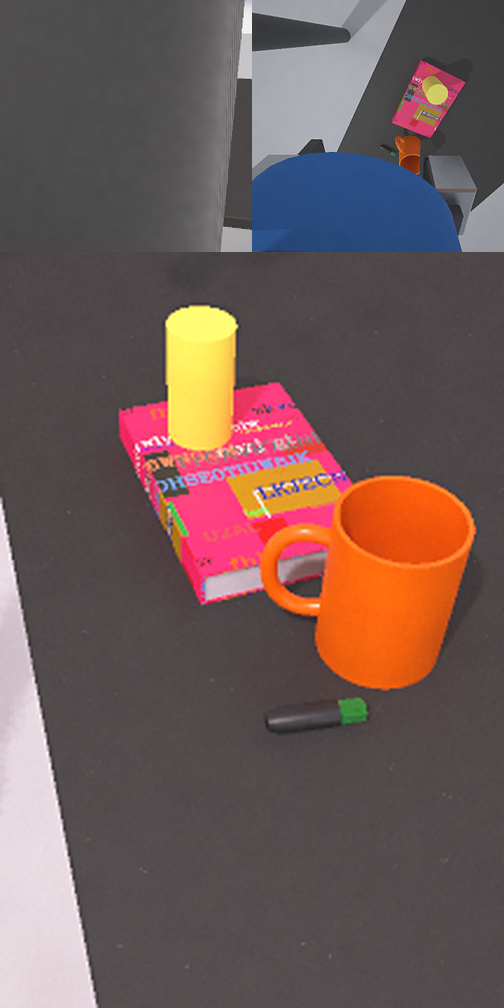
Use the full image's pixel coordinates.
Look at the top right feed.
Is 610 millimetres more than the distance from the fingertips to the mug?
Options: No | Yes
Yes
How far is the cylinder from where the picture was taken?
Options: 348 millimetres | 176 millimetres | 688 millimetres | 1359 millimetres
348 millimetres
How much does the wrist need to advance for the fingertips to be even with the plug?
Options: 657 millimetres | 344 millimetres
344 millimetres
